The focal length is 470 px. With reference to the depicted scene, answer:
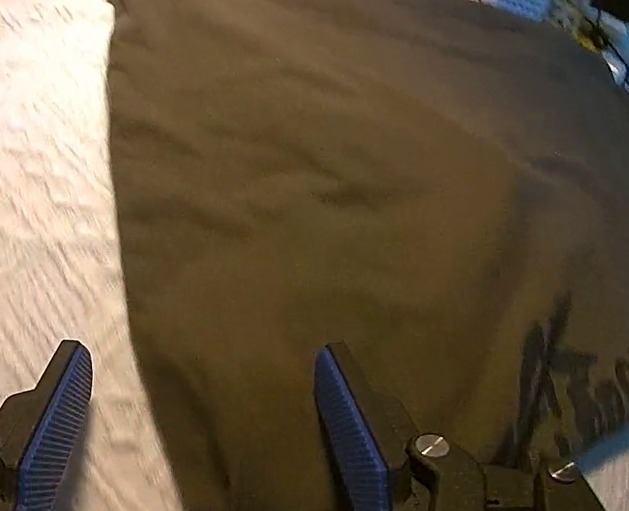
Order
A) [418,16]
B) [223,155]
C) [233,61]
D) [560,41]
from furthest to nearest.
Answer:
1. [560,41]
2. [418,16]
3. [233,61]
4. [223,155]

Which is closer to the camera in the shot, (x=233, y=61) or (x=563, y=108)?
(x=233, y=61)

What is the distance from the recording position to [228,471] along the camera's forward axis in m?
0.112

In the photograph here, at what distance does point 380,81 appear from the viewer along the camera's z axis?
0.239 m

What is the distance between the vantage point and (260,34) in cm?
22.5

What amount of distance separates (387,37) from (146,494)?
285 mm

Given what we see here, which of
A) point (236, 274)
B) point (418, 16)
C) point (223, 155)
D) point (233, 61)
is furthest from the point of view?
point (418, 16)

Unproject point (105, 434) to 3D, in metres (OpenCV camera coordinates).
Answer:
(-0.053, 0.049, 0.110)

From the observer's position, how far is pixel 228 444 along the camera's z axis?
0.116 metres

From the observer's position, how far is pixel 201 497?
0.109m

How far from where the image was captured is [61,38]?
7.68 inches

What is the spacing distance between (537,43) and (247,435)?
16.45 inches

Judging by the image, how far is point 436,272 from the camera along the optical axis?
167 mm

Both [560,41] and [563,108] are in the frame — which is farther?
[560,41]

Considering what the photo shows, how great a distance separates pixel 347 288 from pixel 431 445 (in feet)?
0.250

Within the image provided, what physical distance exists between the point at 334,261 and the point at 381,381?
1.72 inches

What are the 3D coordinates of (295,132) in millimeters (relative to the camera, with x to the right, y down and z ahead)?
(-7, -51, 191)

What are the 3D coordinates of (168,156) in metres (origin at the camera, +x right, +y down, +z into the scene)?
(-0.055, -0.038, 0.169)

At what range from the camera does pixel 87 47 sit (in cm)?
19.7

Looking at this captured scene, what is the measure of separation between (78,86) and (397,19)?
223 millimetres

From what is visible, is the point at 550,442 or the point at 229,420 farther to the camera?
the point at 550,442

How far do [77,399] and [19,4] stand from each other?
23.4cm

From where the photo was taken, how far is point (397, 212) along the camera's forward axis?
7.06 inches
